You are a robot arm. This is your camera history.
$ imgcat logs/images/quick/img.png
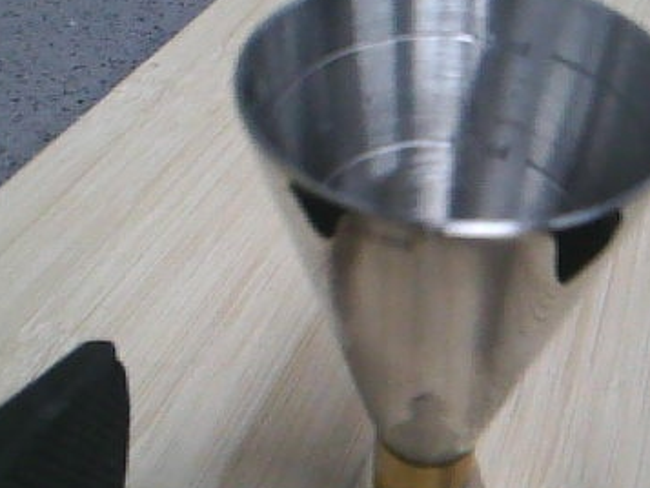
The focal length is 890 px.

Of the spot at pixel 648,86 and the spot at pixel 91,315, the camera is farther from the spot at pixel 91,315.
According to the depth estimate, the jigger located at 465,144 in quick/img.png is 117 mm from the camera.
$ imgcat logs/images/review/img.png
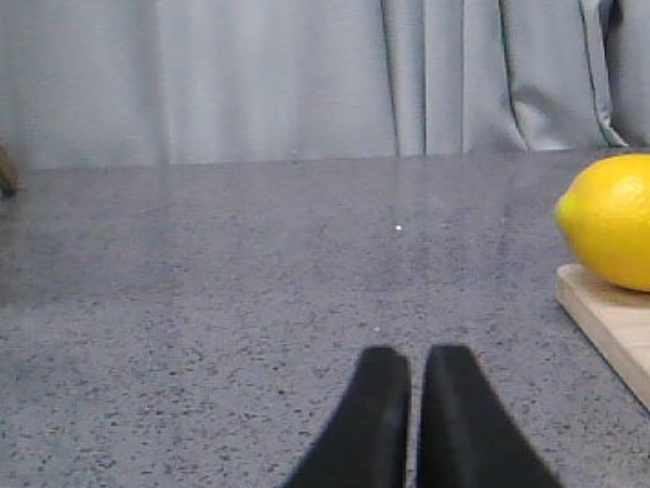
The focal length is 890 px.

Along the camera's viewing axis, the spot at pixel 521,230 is 580 mm out.
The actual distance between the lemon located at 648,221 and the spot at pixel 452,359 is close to 309 mm.
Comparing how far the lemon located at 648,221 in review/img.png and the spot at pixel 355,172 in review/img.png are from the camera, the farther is the spot at pixel 355,172 in review/img.png.
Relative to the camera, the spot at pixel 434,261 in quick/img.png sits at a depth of 82 mm.
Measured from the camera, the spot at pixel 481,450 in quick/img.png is 192 mm away.
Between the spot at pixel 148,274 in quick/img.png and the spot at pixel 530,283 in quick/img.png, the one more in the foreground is the spot at pixel 530,283 in quick/img.png.
